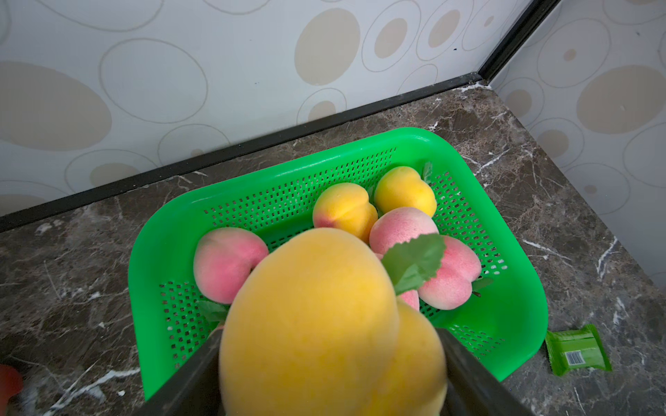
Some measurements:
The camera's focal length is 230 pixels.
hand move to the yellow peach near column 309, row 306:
6 millimetres left, 35 millimetres up, 15 millimetres back
